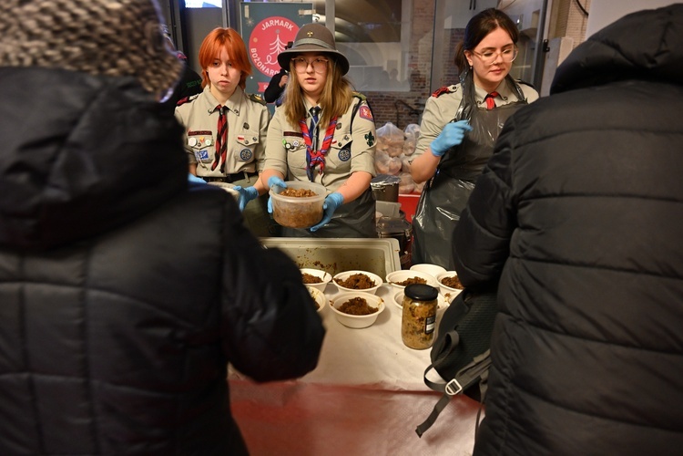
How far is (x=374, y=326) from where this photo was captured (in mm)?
1616

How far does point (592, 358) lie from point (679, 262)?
24cm

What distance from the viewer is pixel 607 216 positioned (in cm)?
88

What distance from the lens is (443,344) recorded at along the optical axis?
1264 millimetres

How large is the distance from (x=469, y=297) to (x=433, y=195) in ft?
4.45

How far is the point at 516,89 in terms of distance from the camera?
2453 millimetres

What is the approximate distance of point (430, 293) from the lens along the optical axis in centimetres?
142

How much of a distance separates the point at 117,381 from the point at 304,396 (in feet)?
2.45

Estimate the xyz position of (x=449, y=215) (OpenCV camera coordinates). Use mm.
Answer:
(595, -68, 2537)

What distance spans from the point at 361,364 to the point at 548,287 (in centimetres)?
67

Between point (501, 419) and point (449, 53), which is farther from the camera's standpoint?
point (449, 53)

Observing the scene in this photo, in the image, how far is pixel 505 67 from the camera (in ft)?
7.48

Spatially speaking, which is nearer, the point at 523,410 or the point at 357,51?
the point at 523,410

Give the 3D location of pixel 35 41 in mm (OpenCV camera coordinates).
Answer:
(-425, -259, 639)

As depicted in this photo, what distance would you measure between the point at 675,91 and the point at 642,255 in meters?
0.32

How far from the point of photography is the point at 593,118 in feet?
2.98

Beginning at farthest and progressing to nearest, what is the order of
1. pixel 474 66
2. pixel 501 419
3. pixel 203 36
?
pixel 203 36 → pixel 474 66 → pixel 501 419

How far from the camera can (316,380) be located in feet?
4.44

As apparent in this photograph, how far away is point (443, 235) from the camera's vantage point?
2.55 meters

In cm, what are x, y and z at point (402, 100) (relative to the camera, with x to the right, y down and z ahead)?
(87, -183, 662)

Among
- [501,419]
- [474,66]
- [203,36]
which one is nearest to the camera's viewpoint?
[501,419]

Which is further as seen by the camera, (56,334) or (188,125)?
(188,125)

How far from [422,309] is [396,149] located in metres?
3.81
